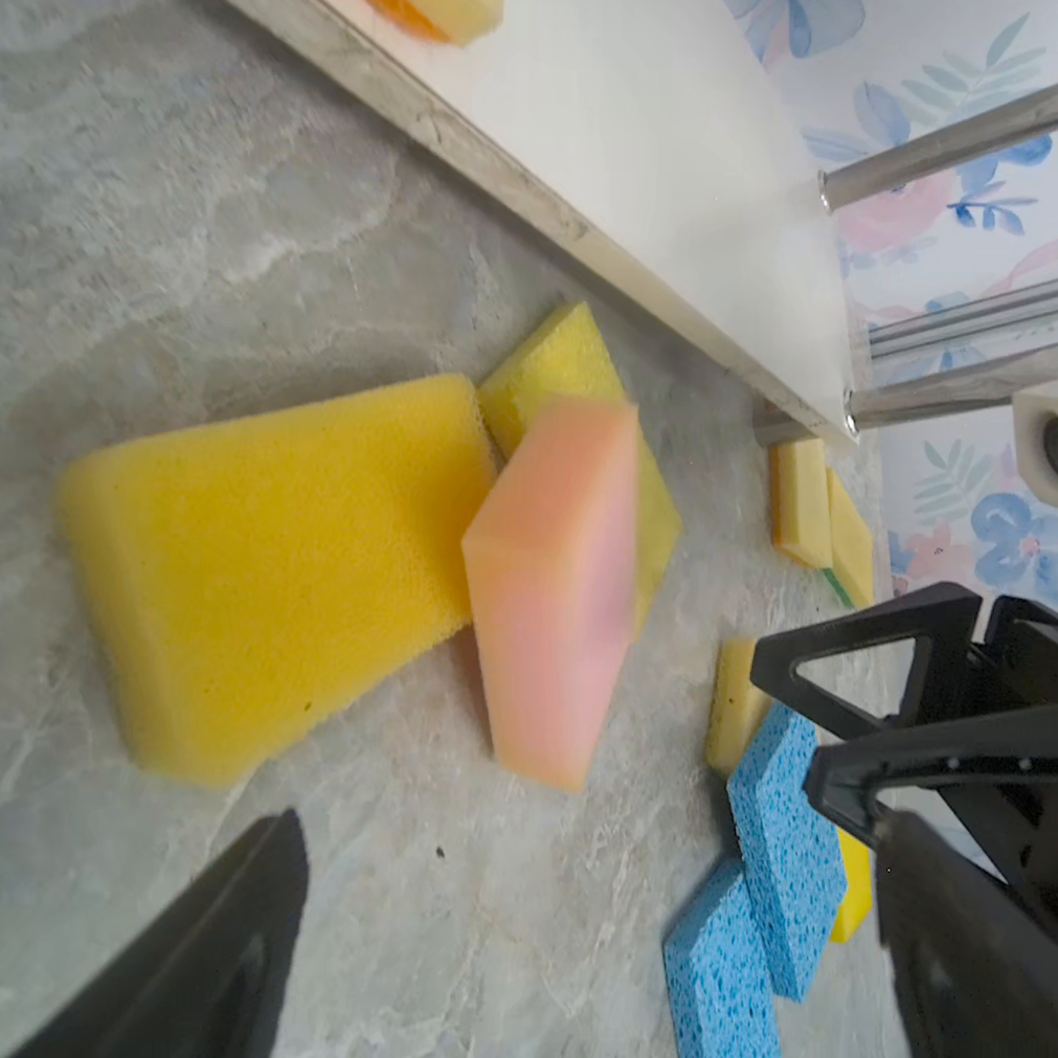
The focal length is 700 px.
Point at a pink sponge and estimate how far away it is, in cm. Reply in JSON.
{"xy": [546, 542], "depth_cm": 18.5}
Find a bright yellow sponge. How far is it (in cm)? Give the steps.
Location: (261, 538)
Endpoints: (256, 416), (337, 710)
Span in pixels = √((337 − 256)² + (710 − 416)²) = 305 px
True span ≈ 6.9 cm
Distance from the camera = focal length × true span / span in pixels = 700 × 6.9 / 305 = 15.8 cm
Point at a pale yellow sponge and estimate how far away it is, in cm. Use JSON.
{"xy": [560, 363], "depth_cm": 28.7}
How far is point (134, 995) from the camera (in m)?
0.06
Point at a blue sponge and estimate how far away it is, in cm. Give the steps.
Location: (797, 882)
Endpoints: (763, 724), (815, 970)
Span in pixels = √((815 − 763)² + (970 − 724)²) = 251 px
True span ≈ 12.6 cm
Distance from the camera = focal length × true span / span in pixels = 700 × 12.6 / 251 = 35.1 cm
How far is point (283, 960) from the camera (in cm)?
8.7
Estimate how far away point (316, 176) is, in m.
0.22
